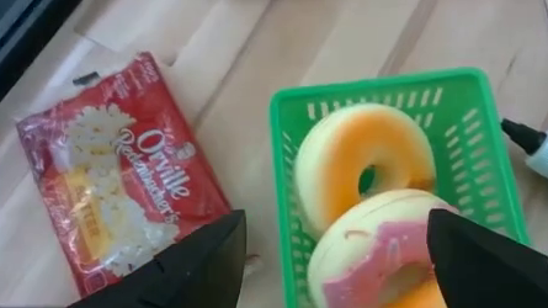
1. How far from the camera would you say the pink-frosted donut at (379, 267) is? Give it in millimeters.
approximately 160 millimeters
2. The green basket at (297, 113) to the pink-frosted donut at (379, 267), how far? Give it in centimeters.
approximately 8.7 centimeters
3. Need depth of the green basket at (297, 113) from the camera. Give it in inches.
approximately 8.1 inches
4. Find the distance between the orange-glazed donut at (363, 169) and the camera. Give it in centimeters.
approximately 19.2 centimeters
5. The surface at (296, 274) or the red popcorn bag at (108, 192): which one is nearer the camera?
the surface at (296, 274)
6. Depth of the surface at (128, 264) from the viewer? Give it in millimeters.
approximately 229 millimeters
